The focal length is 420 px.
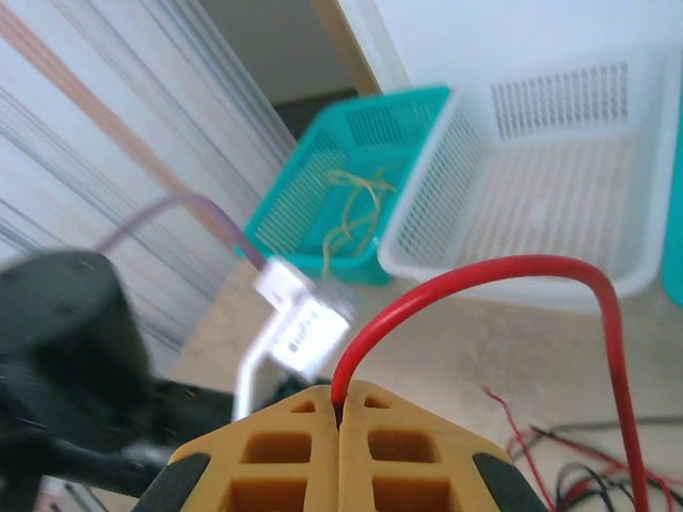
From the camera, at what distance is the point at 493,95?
60.6cm

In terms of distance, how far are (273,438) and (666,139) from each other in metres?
0.477

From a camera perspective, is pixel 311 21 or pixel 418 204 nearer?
pixel 418 204

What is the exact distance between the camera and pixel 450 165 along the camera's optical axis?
23.06 inches

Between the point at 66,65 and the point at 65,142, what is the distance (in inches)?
4.49

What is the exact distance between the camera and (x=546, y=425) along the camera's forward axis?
1.288ft

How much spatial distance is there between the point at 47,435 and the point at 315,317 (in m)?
0.126

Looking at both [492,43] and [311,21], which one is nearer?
[492,43]

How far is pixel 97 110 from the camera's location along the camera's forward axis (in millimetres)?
664

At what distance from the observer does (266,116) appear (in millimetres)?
892

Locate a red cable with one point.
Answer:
(480, 267)

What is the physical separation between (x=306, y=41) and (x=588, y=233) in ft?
8.310

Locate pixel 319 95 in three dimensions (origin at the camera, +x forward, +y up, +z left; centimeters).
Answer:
(294.6, 111.0, 13.6)

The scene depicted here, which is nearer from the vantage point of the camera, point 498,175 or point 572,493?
point 572,493

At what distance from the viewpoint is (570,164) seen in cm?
55.7

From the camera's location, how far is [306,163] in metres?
0.755

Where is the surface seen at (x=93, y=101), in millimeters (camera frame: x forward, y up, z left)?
(658, 239, 388)

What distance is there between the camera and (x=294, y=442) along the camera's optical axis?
0.237 ft
